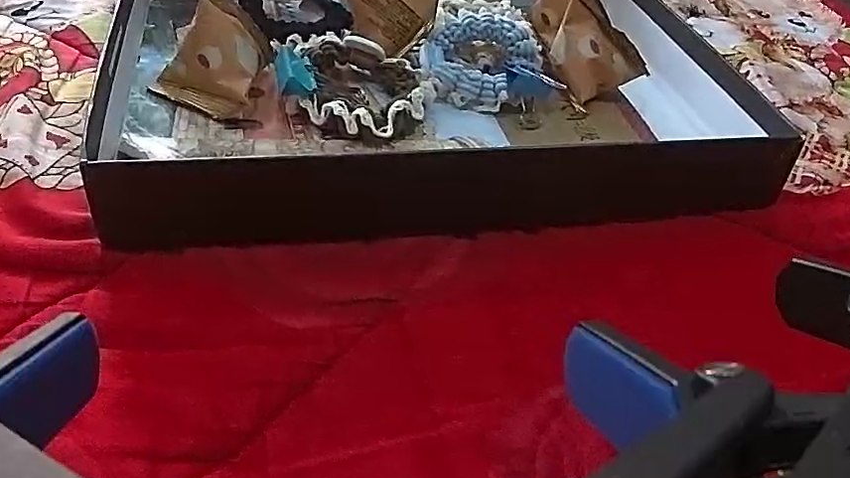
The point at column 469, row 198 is 1.8 centimeters above the table.
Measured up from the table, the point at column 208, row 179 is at 3.2 centimeters.
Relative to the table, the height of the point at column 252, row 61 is 2.8 centimeters.
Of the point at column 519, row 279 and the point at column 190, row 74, the point at column 519, row 279 is lower.
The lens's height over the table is 19.9 centimeters.
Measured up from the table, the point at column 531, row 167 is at 3.2 centimeters.
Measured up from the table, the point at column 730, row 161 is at 3.0 centimeters.
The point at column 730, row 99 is 2.3 centimeters above the table.
